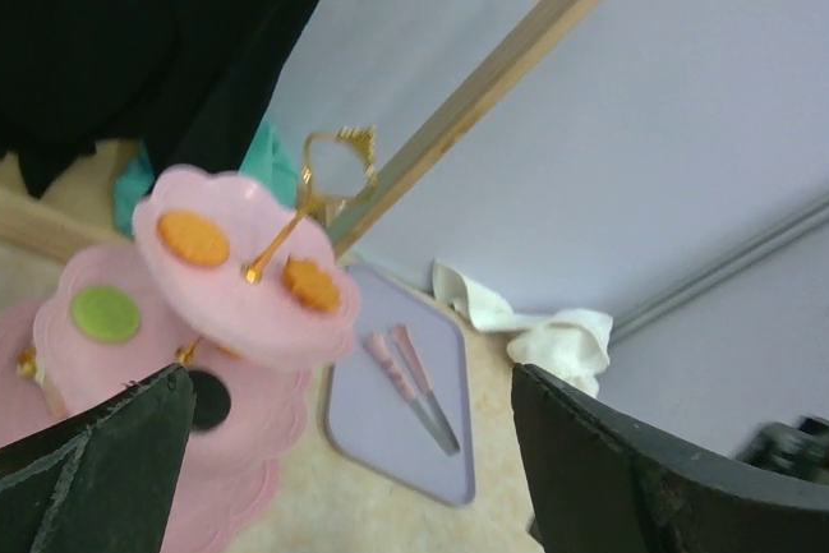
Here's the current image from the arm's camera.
For a 0.8 in opening, is the green round at x=104, y=307 narrow enough? Write 1 for yes and 0 for no. Answer: 0
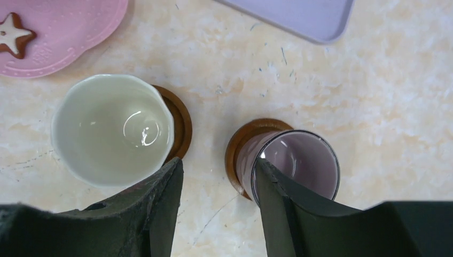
For a 2 in opening, is the cream mug at x=90, y=122 narrow enough? Write 1 for yes and 0 for no. Answer: 0
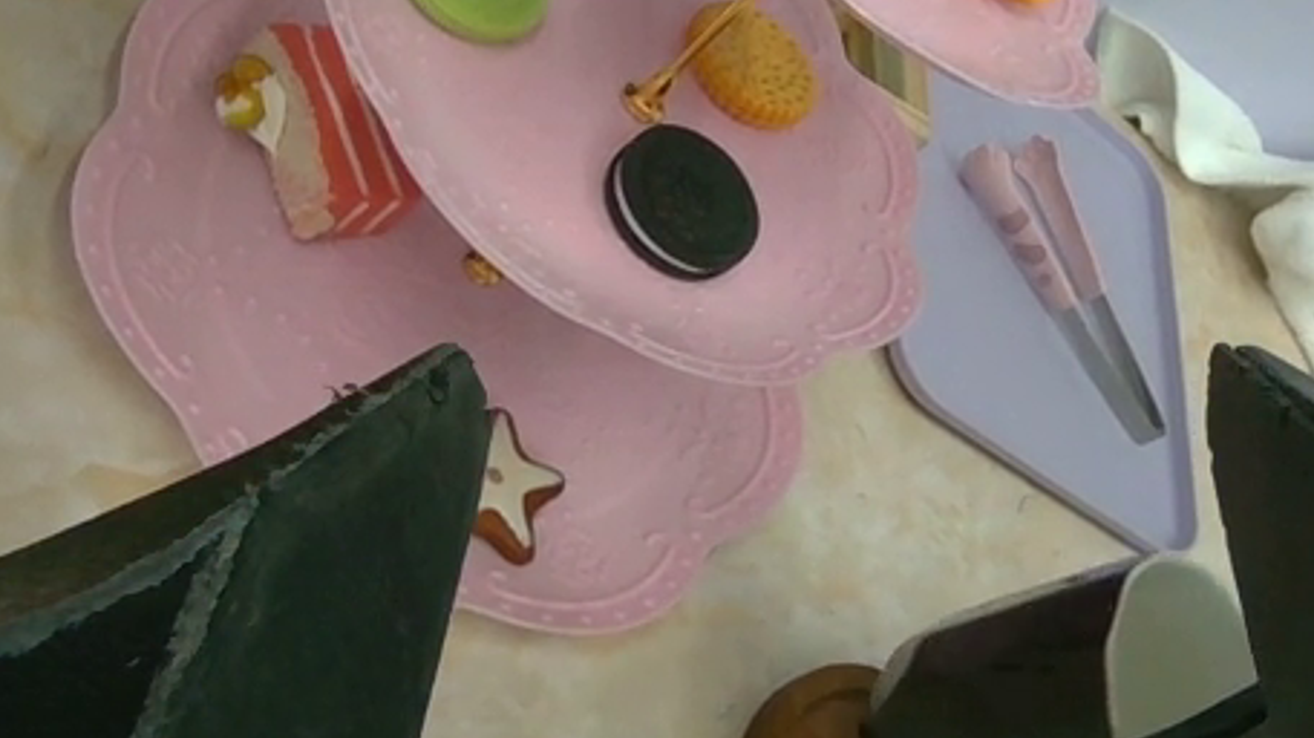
For a 2.5 in opening, is the black round at x=675, y=185 narrow enough? Write 1 for yes and 0 for no. Answer: 1
